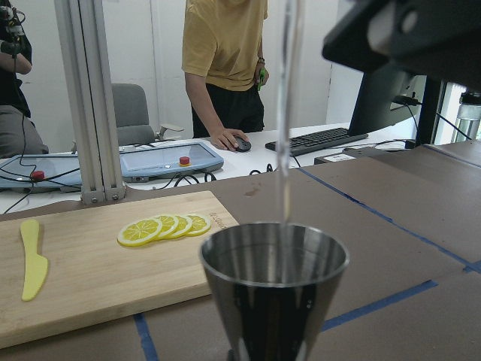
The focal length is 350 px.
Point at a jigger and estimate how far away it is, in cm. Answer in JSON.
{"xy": [273, 289], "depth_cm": 9.8}
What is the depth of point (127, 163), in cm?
100.4
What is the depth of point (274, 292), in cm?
9.9
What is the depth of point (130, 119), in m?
2.071
